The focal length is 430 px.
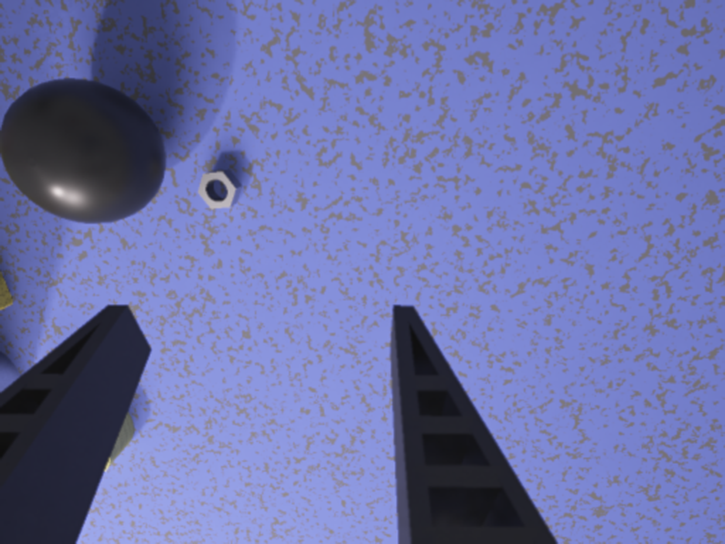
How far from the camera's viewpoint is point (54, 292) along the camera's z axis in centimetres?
23.6

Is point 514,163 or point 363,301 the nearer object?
point 514,163

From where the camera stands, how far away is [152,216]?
213mm

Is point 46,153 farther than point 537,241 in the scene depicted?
No

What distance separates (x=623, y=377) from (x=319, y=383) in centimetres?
15.6

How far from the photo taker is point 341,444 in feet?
0.821

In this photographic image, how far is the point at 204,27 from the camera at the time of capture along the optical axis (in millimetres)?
179

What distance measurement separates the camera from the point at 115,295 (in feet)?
0.762

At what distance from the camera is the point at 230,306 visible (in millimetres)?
226

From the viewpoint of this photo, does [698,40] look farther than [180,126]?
No

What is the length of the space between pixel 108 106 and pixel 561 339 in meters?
0.219

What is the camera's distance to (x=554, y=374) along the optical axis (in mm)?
217

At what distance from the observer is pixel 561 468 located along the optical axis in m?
0.237

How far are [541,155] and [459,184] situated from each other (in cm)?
3.6

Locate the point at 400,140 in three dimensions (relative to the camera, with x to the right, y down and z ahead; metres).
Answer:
(0.016, -0.057, 0.186)

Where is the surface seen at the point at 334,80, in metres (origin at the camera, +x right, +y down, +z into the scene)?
(-0.012, -0.081, 0.180)

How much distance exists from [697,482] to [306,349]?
221mm
